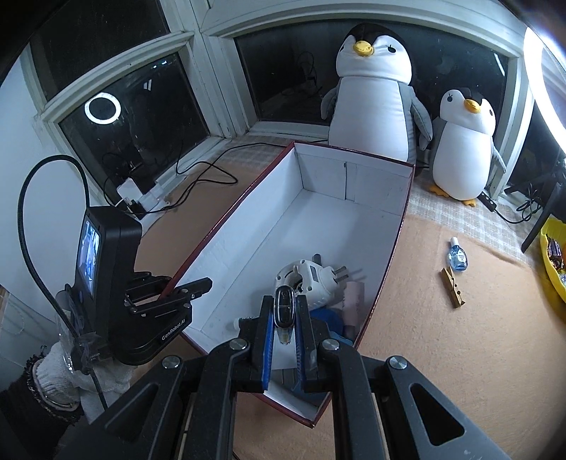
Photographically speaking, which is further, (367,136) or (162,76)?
(162,76)

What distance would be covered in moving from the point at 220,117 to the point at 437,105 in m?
0.566

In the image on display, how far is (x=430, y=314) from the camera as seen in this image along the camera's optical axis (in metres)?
0.225

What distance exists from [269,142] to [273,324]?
0.542 m

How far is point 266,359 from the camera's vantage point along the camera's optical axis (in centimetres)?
7.3

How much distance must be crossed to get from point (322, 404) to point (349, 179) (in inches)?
11.99

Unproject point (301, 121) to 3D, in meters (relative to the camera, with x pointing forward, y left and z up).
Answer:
(0.528, -0.047, 0.341)

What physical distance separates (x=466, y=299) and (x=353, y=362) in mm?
280

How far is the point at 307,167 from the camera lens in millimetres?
349

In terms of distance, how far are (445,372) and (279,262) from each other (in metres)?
0.278

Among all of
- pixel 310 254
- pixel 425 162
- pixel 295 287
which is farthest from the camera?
pixel 425 162

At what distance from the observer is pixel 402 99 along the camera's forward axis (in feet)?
0.827

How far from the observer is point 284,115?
55.4cm

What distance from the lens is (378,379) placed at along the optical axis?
62 mm

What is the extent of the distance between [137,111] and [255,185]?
420mm

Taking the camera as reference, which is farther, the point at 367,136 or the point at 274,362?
the point at 367,136

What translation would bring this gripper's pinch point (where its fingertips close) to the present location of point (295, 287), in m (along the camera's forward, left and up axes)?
(0.115, -0.012, -0.010)

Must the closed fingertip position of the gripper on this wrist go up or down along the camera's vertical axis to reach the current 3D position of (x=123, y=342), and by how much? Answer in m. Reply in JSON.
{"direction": "down", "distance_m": 0.032}

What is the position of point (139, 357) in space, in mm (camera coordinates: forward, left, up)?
(119, 106, -82)

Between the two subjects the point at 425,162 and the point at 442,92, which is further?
the point at 425,162

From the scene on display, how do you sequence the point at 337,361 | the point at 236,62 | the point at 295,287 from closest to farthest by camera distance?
1. the point at 337,361
2. the point at 295,287
3. the point at 236,62

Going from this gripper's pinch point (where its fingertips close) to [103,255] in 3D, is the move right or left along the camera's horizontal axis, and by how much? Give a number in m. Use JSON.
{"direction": "left", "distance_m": 0.108}

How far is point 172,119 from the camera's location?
1.537ft

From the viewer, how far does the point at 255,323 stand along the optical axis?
0.093 meters

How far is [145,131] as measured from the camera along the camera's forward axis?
1.361 feet

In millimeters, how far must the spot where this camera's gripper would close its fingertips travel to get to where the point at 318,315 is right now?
124

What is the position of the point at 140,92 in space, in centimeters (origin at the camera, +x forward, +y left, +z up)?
(34.8, 35.4, 37.9)
